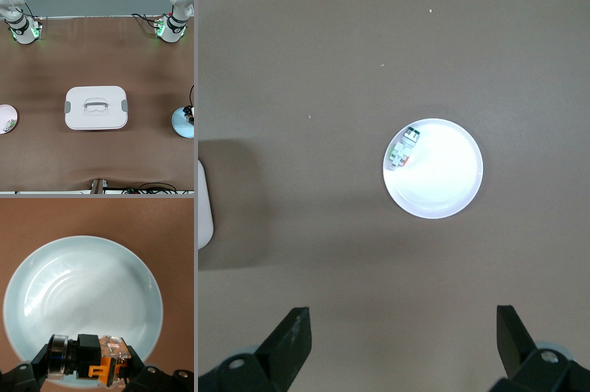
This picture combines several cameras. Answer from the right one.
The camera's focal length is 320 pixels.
In which direction and by how much should the end effector translate sideways to align with the pink plate seen at (443,176), in inches?
Probably 2.0 inches to the right.
How far should the end effector advance along its axis to be level with the pink plate seen at (443,176), in inches?
Close to 17.5 inches.
